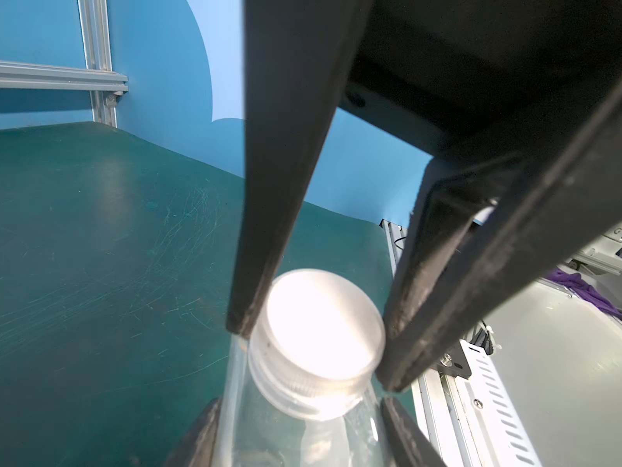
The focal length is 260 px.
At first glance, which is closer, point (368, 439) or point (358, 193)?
point (368, 439)

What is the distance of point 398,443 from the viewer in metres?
0.070

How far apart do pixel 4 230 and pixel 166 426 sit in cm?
26.6

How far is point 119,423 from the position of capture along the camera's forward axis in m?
0.165

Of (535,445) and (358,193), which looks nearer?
(535,445)

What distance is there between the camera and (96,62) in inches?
21.70

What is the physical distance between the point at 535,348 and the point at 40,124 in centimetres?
91.4

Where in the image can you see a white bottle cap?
(321, 327)

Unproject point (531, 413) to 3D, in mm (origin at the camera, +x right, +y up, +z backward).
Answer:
(248, -188, -280)

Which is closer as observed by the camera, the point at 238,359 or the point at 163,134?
the point at 238,359

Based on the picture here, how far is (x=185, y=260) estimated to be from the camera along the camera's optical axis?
1.004ft

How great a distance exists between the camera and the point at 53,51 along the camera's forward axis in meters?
0.493

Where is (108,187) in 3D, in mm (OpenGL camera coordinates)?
(-292, 61, -383)

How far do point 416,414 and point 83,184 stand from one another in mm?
494

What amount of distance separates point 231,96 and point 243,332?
1.871ft

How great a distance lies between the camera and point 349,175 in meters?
0.565

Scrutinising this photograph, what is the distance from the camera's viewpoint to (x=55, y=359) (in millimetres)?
184

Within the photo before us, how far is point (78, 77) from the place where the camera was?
1.653ft
